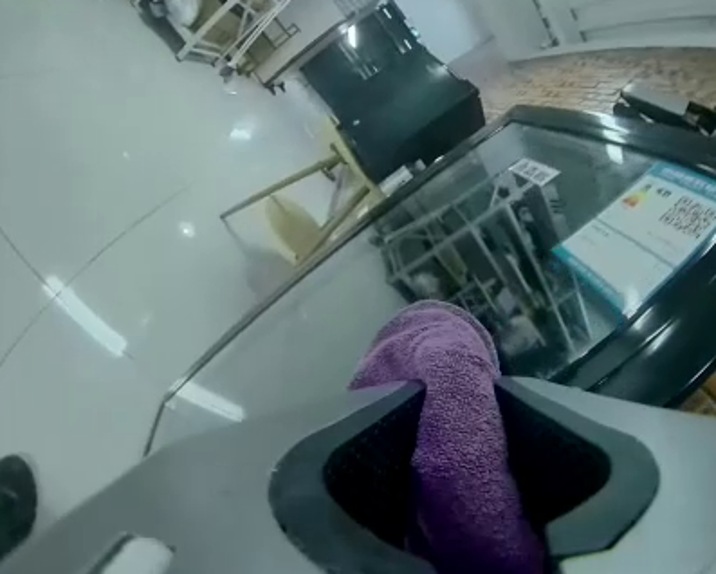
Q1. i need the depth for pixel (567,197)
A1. Approx. 6.0 in.

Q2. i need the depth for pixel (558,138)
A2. Approx. 7.6 in.

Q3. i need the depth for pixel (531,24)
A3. Approx. 60.9 in.

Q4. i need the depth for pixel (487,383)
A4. Approx. 3.8 in.

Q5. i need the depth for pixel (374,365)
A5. Approx. 4.9 in.

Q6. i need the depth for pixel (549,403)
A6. Approx. 2.8 in.

